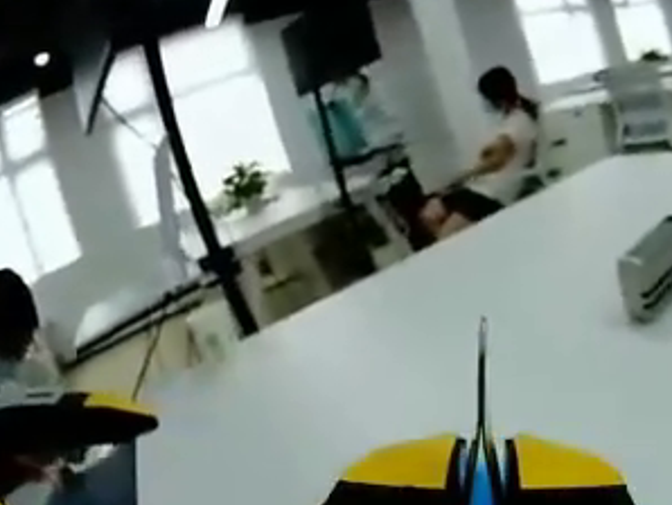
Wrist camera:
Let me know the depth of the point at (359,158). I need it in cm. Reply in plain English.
The distance between the lens and the point at (359,158) is 196.0 centimetres.
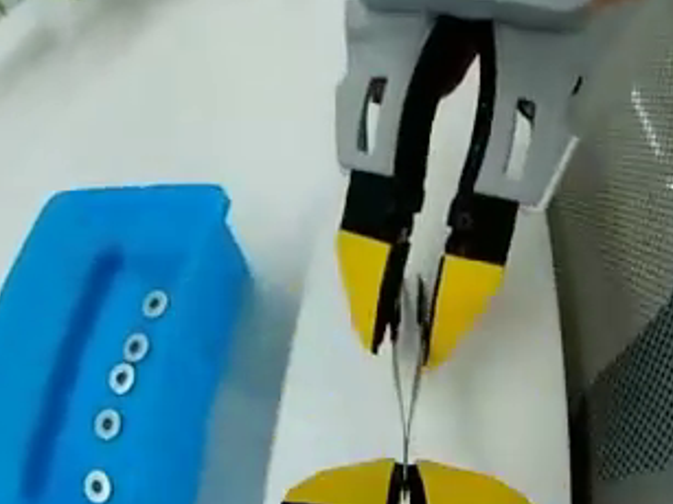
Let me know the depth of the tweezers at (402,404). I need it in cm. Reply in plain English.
The distance between the lens and the tweezers at (402,404) is 18.2 centimetres.
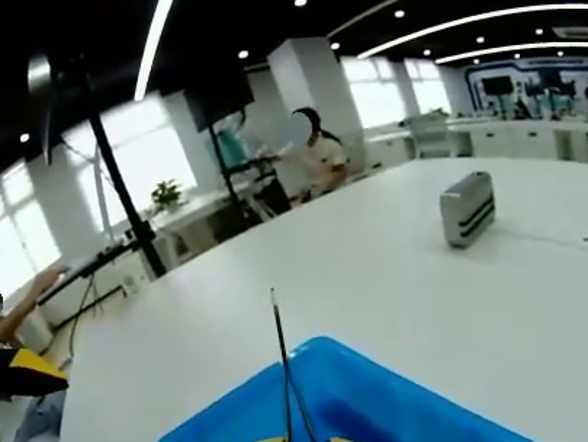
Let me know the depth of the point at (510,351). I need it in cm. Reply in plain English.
The distance between the lens and the point at (510,351) is 16.1 centimetres.
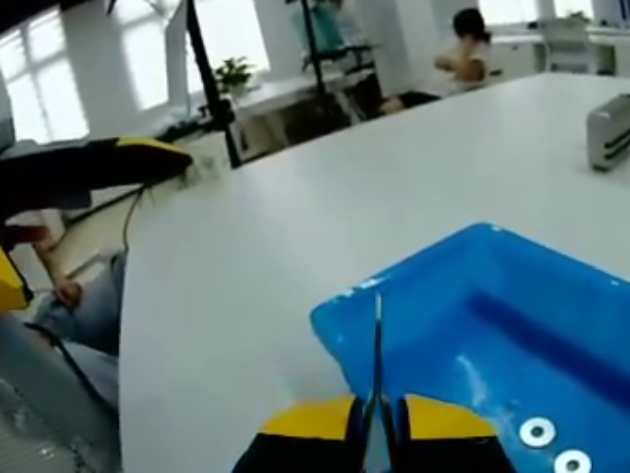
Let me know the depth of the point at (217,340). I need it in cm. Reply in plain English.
The distance between the lens and the point at (217,340) is 27.8 centimetres.
